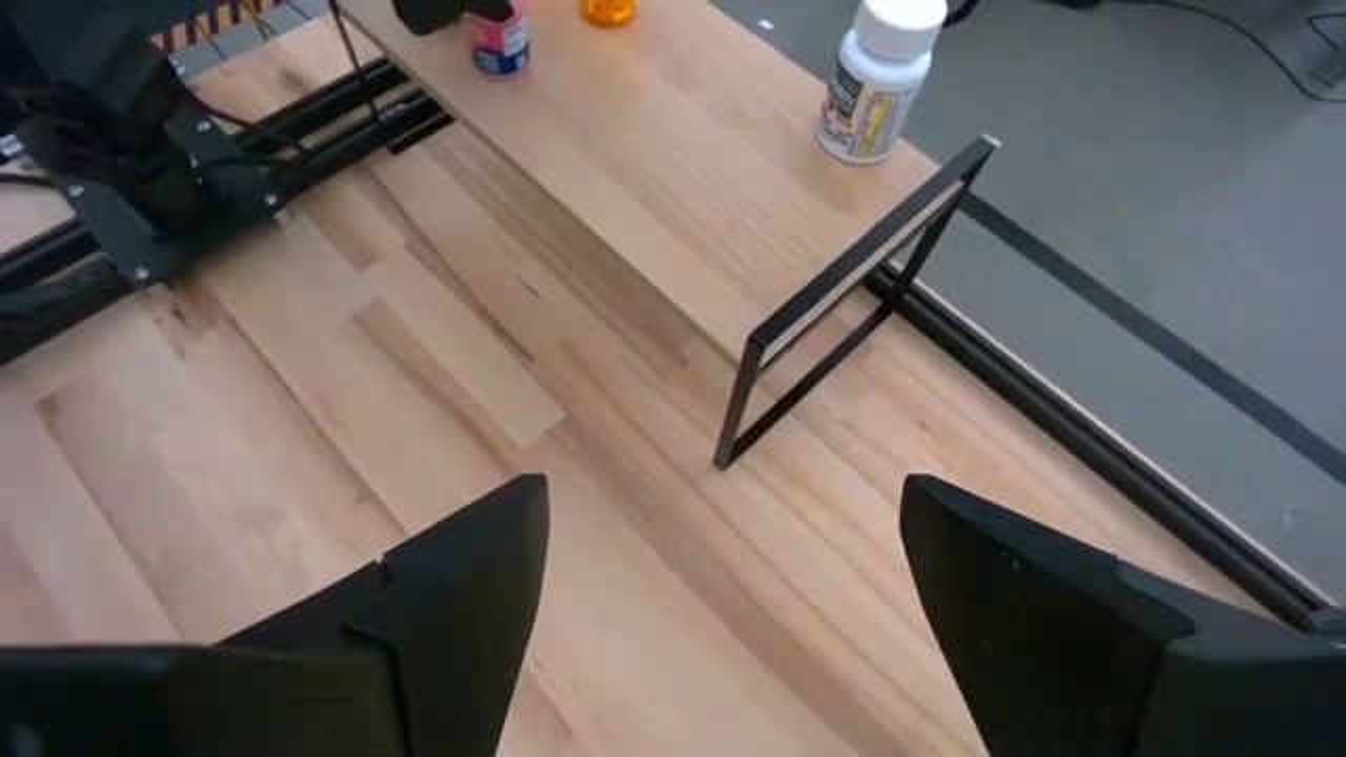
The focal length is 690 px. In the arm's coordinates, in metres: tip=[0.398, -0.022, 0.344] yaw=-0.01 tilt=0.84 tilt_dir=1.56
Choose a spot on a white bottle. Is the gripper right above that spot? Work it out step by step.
White bottle: at (886, 55)
Spot straight below the gripper: (679, 675)
Error right in the picture ≈ 0.105 m
Error up in the picture ≈ 0.289 m
Picture right, in the arm's axes = (cos(yaw), sin(yaw)) = (cos(-0.01), sin(-0.01)) = (1.000, -0.010)
Picture up, in the arm's axes = (-sin(yaw), cos(yaw)) = (0.010, 1.000)
Move = error right × picture right + error up × picture up = 0.105 × (1.000, -0.010) + 0.289 × (0.010, 1.000) = (0.108, 0.288) m
New position = tip + move = (0.398, -0.022) + (0.108, 0.288) = (0.506, 0.266) m
Length of the move = √(0.108² + 0.288²) = 0.308 m
Lined up (within 0.02 m)? 0.308 ≥ 0.02, so no
